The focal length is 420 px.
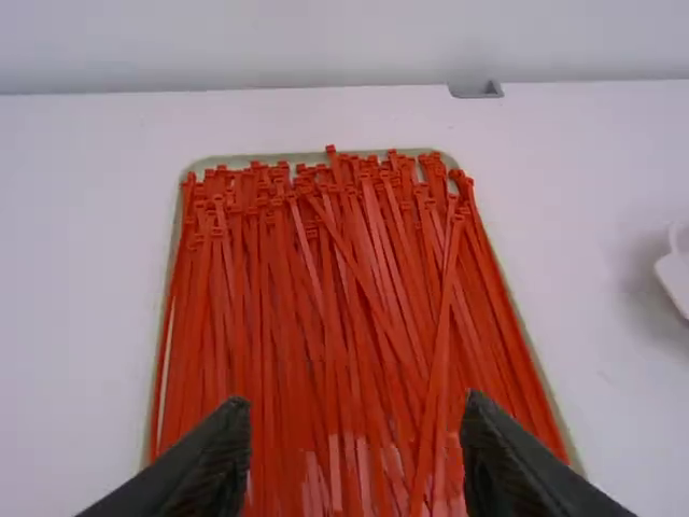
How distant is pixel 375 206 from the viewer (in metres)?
0.359

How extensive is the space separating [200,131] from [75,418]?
0.937 feet

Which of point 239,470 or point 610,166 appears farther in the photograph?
point 610,166

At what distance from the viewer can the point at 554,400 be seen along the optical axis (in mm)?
279

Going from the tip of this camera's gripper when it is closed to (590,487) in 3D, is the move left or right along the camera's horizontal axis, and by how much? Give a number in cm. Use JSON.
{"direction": "right", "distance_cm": 3.2}

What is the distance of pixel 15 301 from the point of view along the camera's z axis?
305 millimetres

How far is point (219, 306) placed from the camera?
0.299 m

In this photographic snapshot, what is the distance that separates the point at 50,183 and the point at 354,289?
0.968 ft

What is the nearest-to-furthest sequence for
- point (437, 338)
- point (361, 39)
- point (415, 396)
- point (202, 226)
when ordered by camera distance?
point (415, 396), point (437, 338), point (202, 226), point (361, 39)

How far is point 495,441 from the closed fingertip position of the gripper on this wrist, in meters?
0.033

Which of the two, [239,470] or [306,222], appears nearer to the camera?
[239,470]

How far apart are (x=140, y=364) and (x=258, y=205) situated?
0.491 feet

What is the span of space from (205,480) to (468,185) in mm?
351

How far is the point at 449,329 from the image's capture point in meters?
0.300

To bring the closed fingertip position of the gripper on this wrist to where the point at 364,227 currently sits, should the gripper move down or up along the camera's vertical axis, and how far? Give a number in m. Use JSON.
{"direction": "up", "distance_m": 0.063}

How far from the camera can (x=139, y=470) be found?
24.3 cm

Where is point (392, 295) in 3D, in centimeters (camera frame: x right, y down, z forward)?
(2.8, 2.4, 31.1)

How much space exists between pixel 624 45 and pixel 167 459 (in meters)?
0.677

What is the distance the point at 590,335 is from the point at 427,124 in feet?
0.890

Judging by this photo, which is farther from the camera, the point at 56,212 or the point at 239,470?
the point at 56,212

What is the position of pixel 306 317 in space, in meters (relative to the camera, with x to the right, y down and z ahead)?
(-0.034, 0.039, 0.299)

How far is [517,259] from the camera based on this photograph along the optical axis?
0.360 metres

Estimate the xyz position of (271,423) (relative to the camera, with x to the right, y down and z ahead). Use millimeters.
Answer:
(-51, 99, 259)

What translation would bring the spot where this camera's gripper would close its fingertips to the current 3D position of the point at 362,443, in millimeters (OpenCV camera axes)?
(5, 74, 158)

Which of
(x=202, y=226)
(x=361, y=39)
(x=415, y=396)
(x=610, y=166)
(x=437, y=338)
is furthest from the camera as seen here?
(x=361, y=39)

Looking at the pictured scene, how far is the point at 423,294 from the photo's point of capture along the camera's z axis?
0.315 metres

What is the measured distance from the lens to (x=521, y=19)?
0.488 metres
